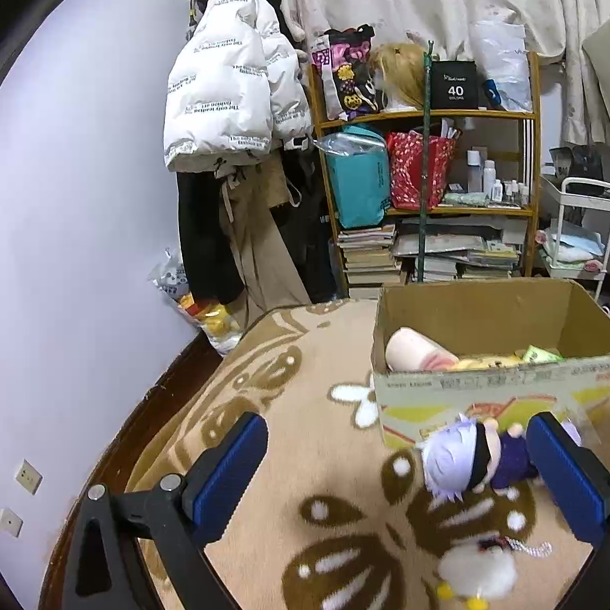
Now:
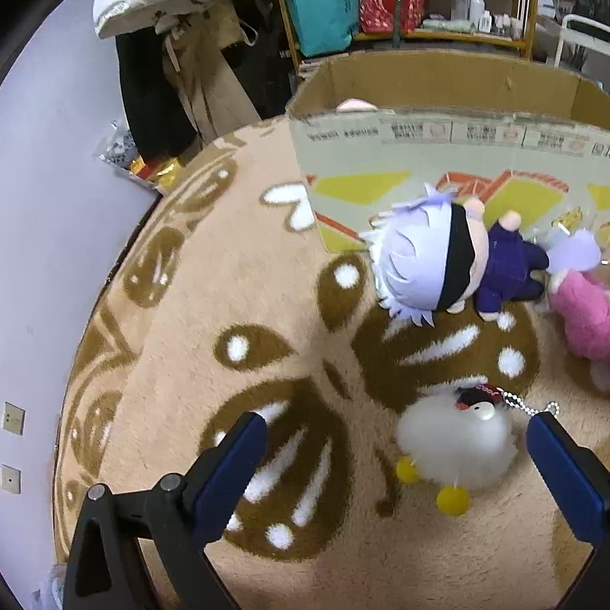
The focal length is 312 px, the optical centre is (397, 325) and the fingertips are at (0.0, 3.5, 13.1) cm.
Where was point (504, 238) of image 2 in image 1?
[511, 441]
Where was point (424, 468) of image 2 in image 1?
[457, 589]
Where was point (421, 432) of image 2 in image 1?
[455, 567]
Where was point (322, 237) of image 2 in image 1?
[385, 438]
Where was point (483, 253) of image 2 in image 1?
[496, 454]
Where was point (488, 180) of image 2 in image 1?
[500, 405]
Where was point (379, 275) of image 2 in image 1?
[427, 471]
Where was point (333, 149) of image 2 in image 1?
[401, 392]
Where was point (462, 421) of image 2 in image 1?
[483, 559]
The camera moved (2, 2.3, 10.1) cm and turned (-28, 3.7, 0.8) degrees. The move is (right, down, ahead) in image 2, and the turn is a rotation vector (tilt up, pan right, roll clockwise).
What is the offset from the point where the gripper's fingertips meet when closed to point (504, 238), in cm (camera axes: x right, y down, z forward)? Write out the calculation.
Match in image 1: (511, 441)
Lens distortion: too large to triangulate
Estimated depth ~ 17.3 cm
Right of the camera ~ 6.4 cm
Down from the camera ~ -5.2 cm
From the fingertips = (right, down, depth) - fingertips = (6.4, -5.2, 17.3) - (0.0, 3.5, 13.1) = (6.4, -8.7, 4.2) cm
Would closing now pinch that exact spot? no
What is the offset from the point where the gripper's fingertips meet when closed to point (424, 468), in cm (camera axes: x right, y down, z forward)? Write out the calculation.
Match in image 1: (457, 589)
Lens distortion: too large to triangulate
Estimated depth ~ 13.9 cm
Right of the camera ~ 1.3 cm
Down from the camera ~ 6.9 cm
From the fingertips = (right, down, depth) - fingertips = (1.3, 6.9, 13.9) - (0.0, 3.5, 13.1) = (1.3, 3.4, 0.8) cm
Would closing now pinch that exact spot? no
